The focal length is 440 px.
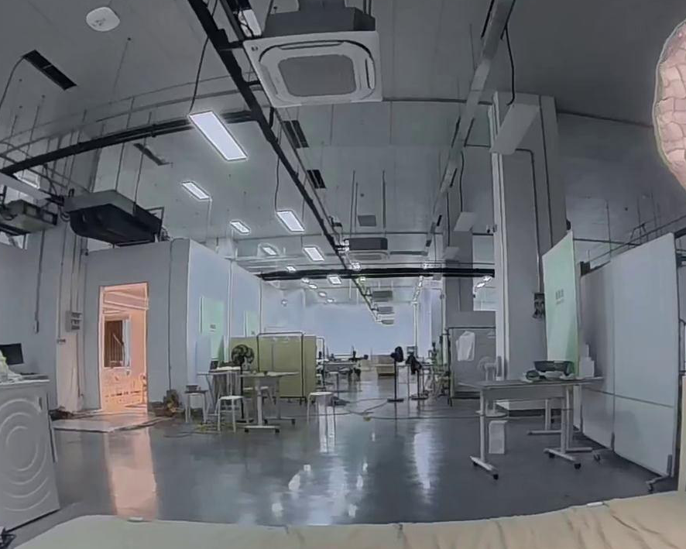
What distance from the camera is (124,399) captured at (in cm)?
721.8

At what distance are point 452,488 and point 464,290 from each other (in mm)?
5482

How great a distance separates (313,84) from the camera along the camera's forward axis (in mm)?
3768

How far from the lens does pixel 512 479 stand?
2865mm

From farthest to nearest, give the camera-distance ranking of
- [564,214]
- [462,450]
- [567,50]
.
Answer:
[564,214]
[567,50]
[462,450]

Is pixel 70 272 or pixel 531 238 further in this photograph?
pixel 70 272

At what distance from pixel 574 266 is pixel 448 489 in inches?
98.36

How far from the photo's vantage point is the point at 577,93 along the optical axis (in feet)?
20.69

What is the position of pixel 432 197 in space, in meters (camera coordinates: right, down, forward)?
(1.804, -1.635, 9.057)

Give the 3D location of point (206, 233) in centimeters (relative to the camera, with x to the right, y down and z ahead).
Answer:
(-265.9, -86.4, 847.6)

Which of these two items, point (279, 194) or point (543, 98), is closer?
point (543, 98)

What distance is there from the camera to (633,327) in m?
3.00

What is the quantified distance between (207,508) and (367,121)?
6.77m

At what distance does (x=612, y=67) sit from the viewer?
5.46 metres

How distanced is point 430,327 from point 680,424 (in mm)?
5714

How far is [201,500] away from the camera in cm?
278.9

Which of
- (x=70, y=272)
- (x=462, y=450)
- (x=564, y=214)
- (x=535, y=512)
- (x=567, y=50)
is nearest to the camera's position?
(x=535, y=512)

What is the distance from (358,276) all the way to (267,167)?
8.612 feet

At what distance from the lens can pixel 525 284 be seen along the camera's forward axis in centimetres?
618.0

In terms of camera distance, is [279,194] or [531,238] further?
[279,194]

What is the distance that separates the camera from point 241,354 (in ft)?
22.07

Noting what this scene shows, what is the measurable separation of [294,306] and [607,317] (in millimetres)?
5614

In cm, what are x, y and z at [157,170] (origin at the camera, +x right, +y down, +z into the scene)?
(-347.6, -204.0, 787.4)
